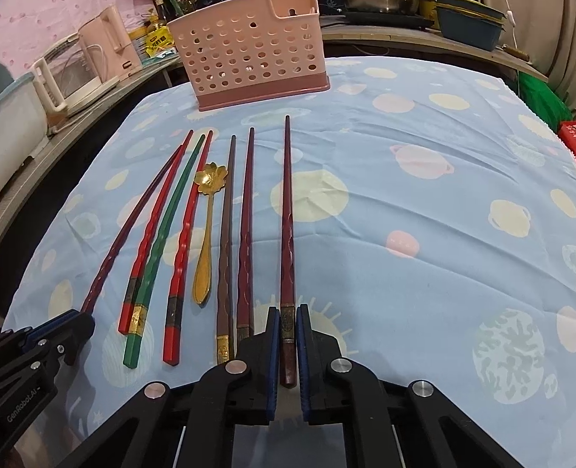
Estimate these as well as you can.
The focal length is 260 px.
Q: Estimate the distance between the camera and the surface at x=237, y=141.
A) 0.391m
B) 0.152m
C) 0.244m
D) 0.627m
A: C
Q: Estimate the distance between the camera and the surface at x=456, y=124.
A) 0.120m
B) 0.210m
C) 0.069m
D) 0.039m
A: B
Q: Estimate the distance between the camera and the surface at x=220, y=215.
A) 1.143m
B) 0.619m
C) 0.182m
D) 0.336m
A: C
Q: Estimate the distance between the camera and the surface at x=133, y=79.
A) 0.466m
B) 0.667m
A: A
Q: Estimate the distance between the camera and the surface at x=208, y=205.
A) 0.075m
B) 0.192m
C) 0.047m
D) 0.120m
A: B
